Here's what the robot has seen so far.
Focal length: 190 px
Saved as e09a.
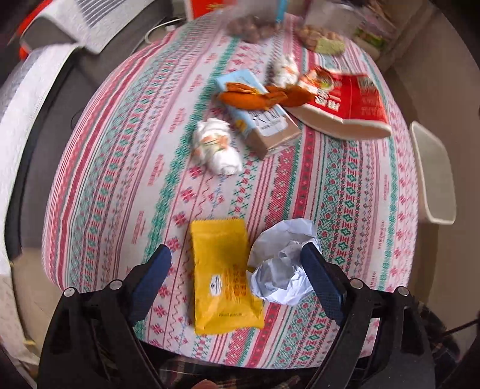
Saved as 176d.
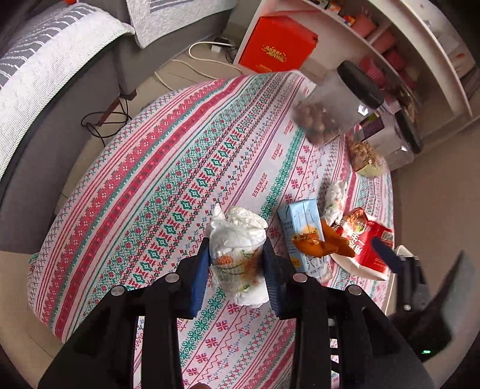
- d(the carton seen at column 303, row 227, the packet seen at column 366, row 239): 0.144 m
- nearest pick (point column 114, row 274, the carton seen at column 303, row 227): point column 114, row 274
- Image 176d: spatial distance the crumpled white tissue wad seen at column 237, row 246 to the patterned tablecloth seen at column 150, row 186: 0.158 m
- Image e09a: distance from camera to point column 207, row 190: 0.201 m
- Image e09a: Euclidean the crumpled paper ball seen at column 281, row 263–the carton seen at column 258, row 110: 0.157 m
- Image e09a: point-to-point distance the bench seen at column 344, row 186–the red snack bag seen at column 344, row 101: 0.114 m
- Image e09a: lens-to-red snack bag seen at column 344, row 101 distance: 0.189 m
